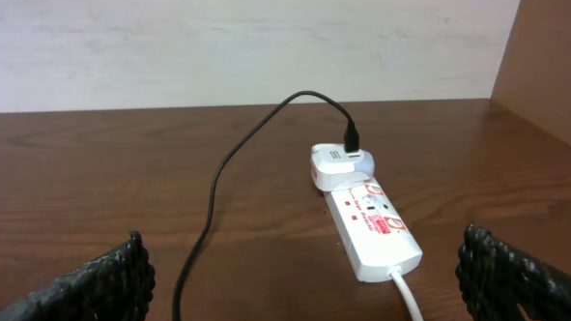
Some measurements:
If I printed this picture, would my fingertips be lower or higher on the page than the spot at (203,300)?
In the picture, the fingertips appear higher than the spot at (203,300).
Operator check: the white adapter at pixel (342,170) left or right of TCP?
Easy: right.
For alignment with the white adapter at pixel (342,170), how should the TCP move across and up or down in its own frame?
It's 4.7 cm to the right and 9.0 cm down.
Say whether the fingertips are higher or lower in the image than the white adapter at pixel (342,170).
The fingertips are lower in the image.
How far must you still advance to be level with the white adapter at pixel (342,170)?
Roughly 23.0 cm ahead of the tips.
